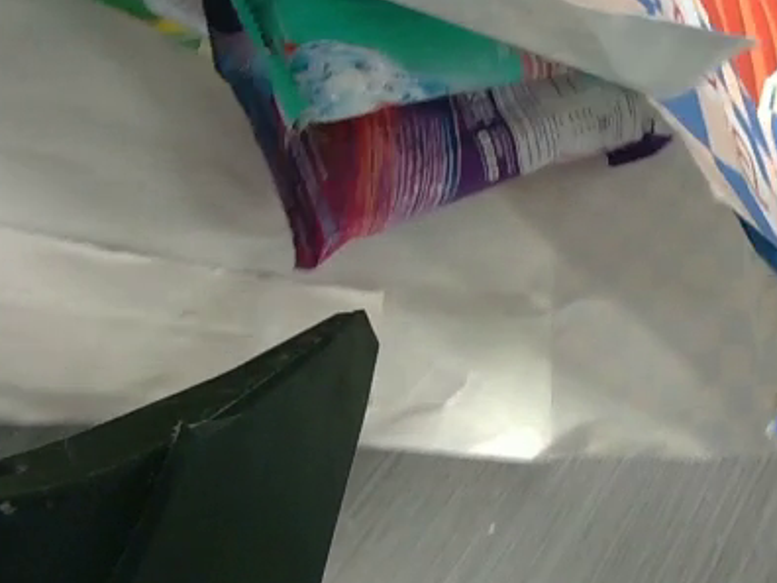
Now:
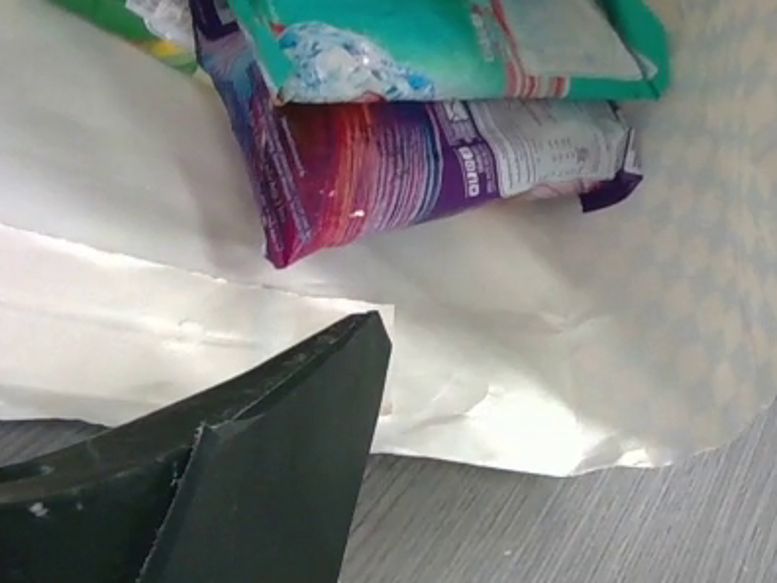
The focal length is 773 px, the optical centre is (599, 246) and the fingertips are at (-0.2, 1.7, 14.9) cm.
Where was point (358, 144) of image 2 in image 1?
[377, 140]
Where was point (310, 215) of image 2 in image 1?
[336, 216]
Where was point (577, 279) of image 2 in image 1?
[570, 257]
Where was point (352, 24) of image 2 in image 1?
[362, 37]
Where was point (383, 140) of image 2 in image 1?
[402, 133]
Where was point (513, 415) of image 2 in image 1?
[491, 402]
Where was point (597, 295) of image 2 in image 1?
[588, 274]
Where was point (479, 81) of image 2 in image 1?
[495, 75]
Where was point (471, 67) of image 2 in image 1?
[486, 64]
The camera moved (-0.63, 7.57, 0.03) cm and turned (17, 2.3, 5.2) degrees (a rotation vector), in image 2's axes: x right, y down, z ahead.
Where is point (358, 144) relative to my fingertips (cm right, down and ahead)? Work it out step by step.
Same point in image 1: (377, 140)
Lens distortion: small
With the camera's turn undone = (377, 140) rotated by (-17, -2.3, -5.2) degrees = (343, 394)
Parallax in y = 394 - 144 = 250 px
Pixels from centre = 394 - 246 = 148 px
Depth = (focal length · move down - pixels from centre · move ahead) / parallax = (773 · 7.57 - 148 · 0.03) / 250 = (5851.61 - 4.44) / 250 = 5847.17 / 250 = 23.4 cm
Right of the camera = (x - centre x) · depth / focal length = (358 - 599) · 23.4 / 773 = -7.3 cm
Down from the camera = (y - centre y) · depth / focal length = (144 - 246) · 23.4 / 773 = -3.1 cm
Offset = (right, down, depth) - fingertips = (-7.3, -3.1, 23.4) - (-0.2, 1.7, 14.9) = (-7.1, -4.8, 8.5) cm
Between the fingers? no
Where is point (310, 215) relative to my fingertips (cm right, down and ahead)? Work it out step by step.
Same point in image 1: (336, 216)
Lens distortion: small
With the camera's turn undone = (336, 216) rotated by (-17, -2.3, -5.2) degrees = (299, 478)
Parallax in y = 478 - 215 = 263 px
Pixels from centre = 478 - 246 = 232 px
Depth = (focal length · move down - pixels from centre · move ahead) / parallax = (773 · 7.57 - 232 · 0.03) / 263 = (5851.61 - 6.96) / 263 = 5844.65 / 263 = 22.2 cm
Right of the camera = (x - centre x) · depth / focal length = (310 - 599) · 22.2 / 773 = -8.3 cm
Down from the camera = (y - centre y) · depth / focal length = (215 - 246) · 22.2 / 773 = -0.9 cm
Offset = (right, down, depth) - fingertips = (-8.3, -0.9, 22.2) - (-0.2, 1.7, 14.9) = (-8.1, -2.6, 7.3) cm
Between the fingers? no
